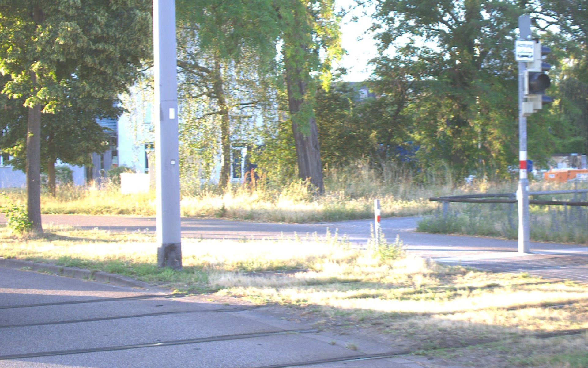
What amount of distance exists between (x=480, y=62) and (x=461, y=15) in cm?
359

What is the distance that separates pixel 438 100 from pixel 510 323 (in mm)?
25484

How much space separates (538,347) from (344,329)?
1958mm

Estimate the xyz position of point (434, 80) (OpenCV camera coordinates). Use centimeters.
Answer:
(522, -364, 3857)

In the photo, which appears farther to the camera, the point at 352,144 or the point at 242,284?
the point at 352,144

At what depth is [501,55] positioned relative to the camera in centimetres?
3335

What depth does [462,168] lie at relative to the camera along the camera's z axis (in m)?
34.2

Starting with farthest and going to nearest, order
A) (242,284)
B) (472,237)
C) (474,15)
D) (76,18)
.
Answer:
(474,15) > (472,237) > (76,18) > (242,284)

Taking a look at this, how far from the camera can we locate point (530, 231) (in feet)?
65.3

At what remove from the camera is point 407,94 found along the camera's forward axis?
37.8 meters

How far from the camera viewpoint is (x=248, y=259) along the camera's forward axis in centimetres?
1531

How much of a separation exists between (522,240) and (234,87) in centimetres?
1789

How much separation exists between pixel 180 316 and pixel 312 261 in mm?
5229

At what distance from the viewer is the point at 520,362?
7897 millimetres

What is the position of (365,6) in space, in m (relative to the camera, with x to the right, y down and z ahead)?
(2.55, -5.97, 36.32)

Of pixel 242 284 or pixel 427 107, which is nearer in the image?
pixel 242 284

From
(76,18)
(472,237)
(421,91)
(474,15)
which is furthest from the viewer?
(421,91)

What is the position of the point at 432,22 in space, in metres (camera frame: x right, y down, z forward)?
(4.51, -5.04, 33.69)

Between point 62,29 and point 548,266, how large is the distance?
9.21 meters

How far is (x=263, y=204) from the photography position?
2708 cm

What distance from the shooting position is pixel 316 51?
30860mm

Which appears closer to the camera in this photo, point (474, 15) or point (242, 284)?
point (242, 284)

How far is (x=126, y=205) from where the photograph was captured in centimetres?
2985
